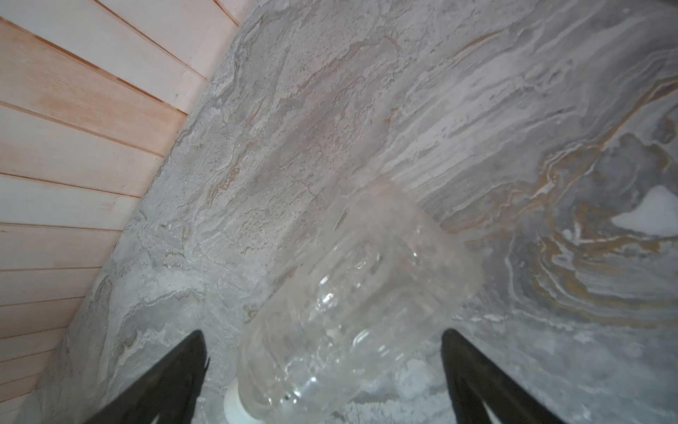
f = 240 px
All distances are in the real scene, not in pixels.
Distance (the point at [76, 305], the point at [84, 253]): 12.1 centimeters.
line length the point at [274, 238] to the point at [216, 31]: 23.9 centimeters.
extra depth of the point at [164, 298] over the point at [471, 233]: 12.5 centimeters.
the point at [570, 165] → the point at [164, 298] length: 34.1 centimeters.
